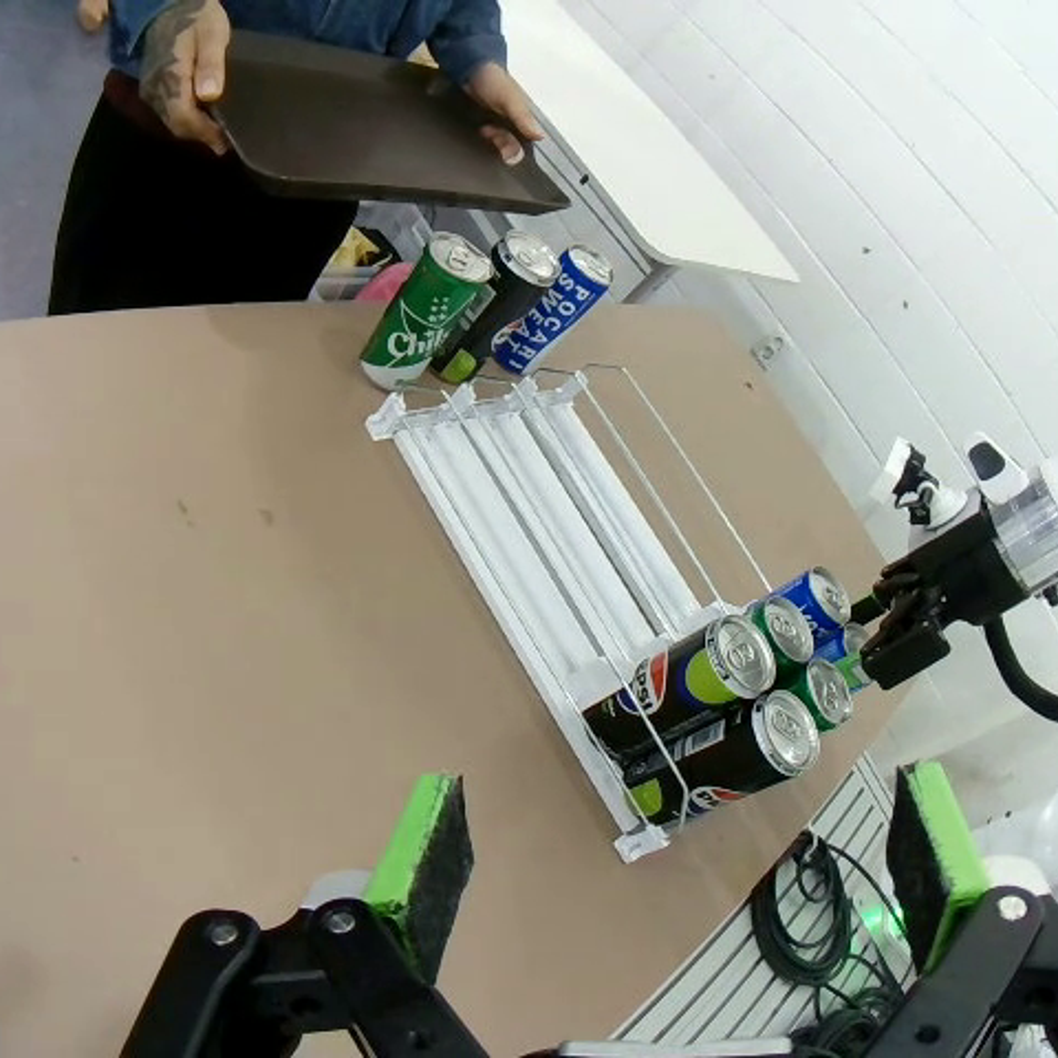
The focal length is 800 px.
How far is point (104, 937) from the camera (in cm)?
31.1
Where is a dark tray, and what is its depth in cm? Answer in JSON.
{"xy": [325, 122], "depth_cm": 56.1}
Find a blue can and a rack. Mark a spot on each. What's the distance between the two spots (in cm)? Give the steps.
Blue can: pixel (814, 594), depth ≈ 59.2 cm
Rack: pixel (589, 594), depth ≈ 63.6 cm
Difference across the image ≈ 17.2 cm
Depth difference = 63.6 - 59.2 = 4.4 cm
Distance = sqrt(difference across the image^2 + depth difference^2) = sqrt(17.2^2 + 4.4^2) = 17.8 cm
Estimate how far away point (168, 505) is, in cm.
45.4
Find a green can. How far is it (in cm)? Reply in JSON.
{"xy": [818, 684], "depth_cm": 53.0}
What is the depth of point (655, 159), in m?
1.45
